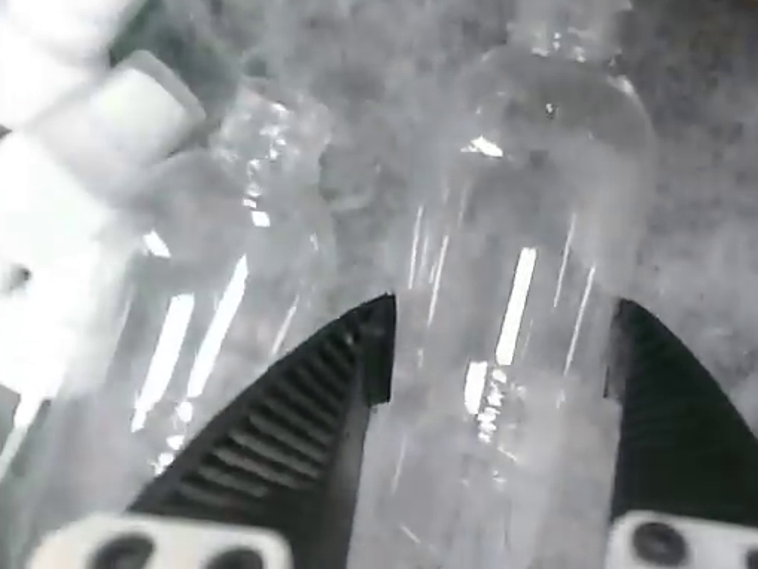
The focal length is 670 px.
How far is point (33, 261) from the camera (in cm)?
14.6
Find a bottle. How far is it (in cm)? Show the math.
Location: (529, 225)
Edges: (412, 255), (627, 283)
Apparent size = √((627 − 412)² + (283 − 255)²) = 217 px
Actual size ≈ 4.8 cm
Distance from the camera = focal length × actual size / apparent size = 670 × 4.8 / 217 = 14.8 cm
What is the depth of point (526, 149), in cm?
14.1
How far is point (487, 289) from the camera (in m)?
0.151
